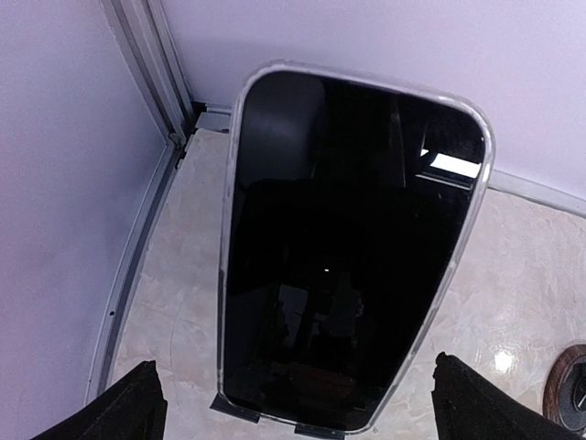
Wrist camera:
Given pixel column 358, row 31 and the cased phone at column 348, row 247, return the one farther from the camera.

pixel column 358, row 31

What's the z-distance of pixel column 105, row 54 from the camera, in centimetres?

19.4

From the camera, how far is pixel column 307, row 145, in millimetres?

88

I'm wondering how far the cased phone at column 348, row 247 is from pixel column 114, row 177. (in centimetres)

23.6

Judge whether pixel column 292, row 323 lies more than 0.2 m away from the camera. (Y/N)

N

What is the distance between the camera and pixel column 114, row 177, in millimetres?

252

